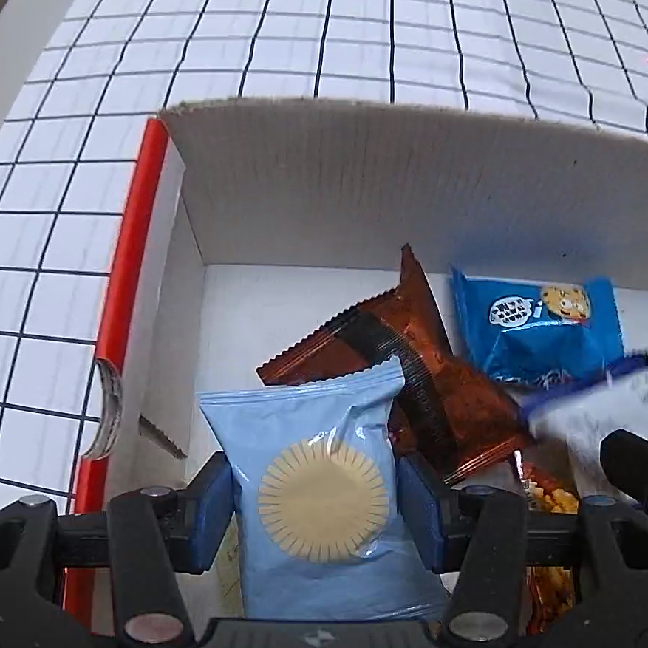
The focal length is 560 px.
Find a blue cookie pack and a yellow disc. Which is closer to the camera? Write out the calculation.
Blue cookie pack: pixel (534, 335), depth: about 22.1 cm
Yellow disc: pixel (321, 502), depth: about 14.2 cm
Depths: 14.2 < 22.1
Answer: yellow disc
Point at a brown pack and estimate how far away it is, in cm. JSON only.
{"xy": [452, 415], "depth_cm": 19.9}
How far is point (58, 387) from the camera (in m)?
0.251
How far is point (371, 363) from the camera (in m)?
0.199
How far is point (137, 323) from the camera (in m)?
0.162
